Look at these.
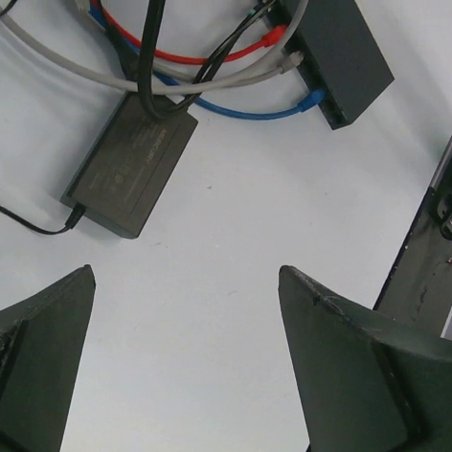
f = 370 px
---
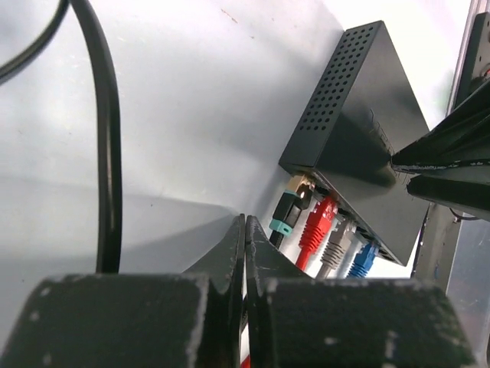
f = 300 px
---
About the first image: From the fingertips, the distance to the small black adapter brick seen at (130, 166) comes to 14 cm.
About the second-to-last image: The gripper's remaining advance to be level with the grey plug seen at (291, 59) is 28 cm.
